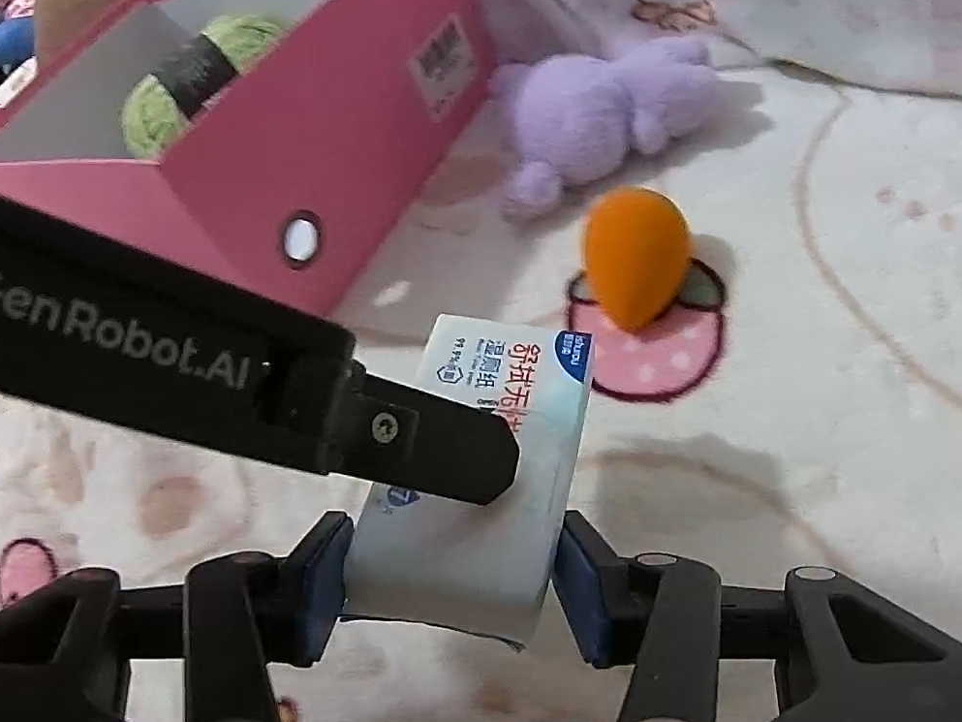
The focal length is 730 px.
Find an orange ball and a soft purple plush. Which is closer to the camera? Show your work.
Orange ball: at (637, 252), depth ≈ 24.0 cm
Soft purple plush: at (578, 112), depth ≈ 28.8 cm
Comparison: 24.0 < 28.8
Closer to the camera: orange ball
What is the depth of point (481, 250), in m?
0.309
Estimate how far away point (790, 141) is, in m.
0.277
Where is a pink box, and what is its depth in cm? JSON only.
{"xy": [320, 142], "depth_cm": 29.2}
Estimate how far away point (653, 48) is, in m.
0.295
